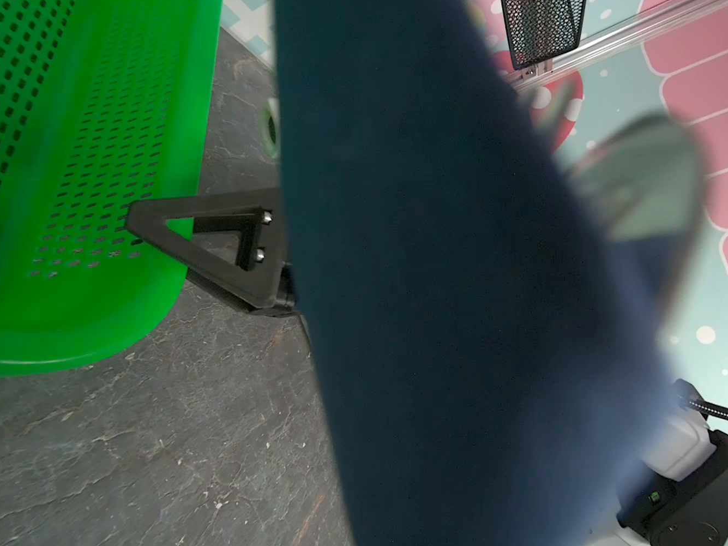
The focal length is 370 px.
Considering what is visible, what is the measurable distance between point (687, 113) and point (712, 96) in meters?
0.051

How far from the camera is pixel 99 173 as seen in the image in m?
0.263

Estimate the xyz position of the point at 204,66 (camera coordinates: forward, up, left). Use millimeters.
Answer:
(294, 142, 113)

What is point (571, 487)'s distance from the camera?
0.069 meters

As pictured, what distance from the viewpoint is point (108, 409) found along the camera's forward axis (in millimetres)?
269

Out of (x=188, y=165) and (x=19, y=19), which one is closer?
(x=188, y=165)

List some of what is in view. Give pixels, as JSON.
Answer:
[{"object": "napkin", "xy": [438, 293]}, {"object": "spoon", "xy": [642, 181]}]

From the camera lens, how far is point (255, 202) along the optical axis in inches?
8.70

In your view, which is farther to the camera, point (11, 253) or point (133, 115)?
point (133, 115)

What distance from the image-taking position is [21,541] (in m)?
0.221

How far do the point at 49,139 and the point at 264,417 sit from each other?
25.7 centimetres

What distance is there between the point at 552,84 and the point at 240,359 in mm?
790

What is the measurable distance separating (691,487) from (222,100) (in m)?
0.587

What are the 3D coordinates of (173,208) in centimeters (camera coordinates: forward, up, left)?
(21.2, 3.2, 9.6)

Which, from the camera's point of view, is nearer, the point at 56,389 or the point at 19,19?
the point at 56,389

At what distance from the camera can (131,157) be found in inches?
10.25

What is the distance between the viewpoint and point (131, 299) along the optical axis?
0.204m

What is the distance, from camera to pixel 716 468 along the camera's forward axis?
247 mm
